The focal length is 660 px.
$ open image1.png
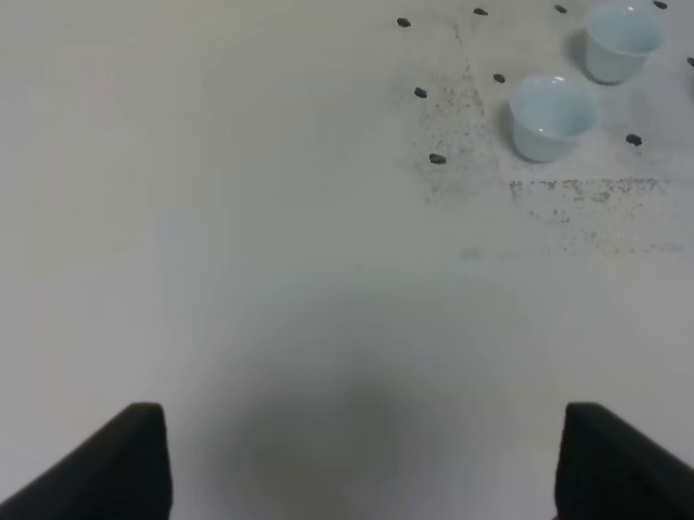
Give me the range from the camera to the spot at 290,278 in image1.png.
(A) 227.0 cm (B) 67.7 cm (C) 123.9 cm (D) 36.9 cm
D
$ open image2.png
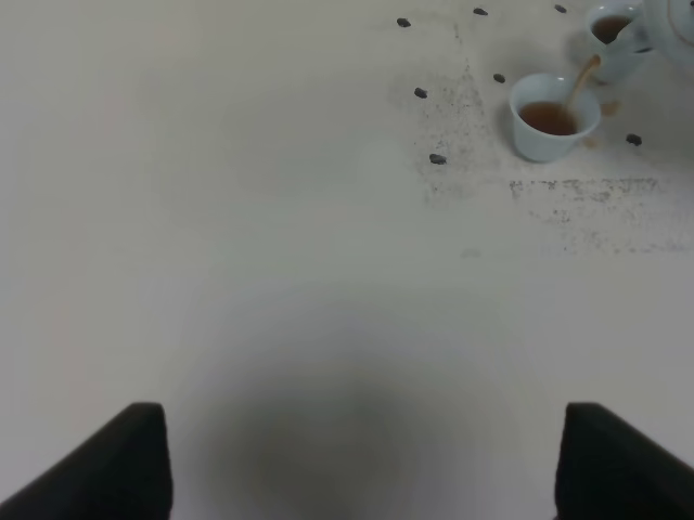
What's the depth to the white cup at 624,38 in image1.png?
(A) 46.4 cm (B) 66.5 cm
A
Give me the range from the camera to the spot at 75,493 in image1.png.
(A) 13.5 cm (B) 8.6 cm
B
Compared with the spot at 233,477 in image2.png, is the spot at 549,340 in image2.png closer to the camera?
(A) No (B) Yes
A
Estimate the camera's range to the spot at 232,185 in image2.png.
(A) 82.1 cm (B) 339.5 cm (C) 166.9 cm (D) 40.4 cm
D
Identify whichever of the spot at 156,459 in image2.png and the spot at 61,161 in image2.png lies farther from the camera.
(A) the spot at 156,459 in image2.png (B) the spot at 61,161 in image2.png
B
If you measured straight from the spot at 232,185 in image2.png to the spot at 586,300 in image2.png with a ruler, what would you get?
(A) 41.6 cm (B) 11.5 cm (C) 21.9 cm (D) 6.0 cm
C
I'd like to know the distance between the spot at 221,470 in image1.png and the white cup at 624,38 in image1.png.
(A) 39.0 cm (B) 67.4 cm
A
